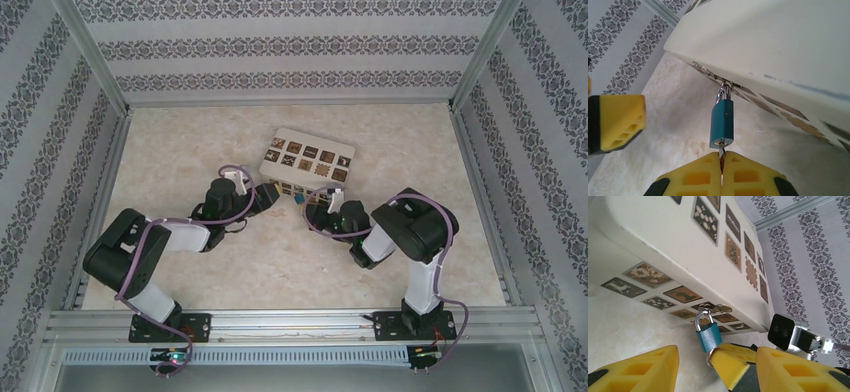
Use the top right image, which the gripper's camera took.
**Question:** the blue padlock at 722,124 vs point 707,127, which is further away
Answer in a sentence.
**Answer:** Point 707,127 is further.

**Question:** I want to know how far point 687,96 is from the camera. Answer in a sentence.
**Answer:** It's 278 mm away.

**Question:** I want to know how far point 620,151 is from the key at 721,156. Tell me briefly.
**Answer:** approx 439 mm

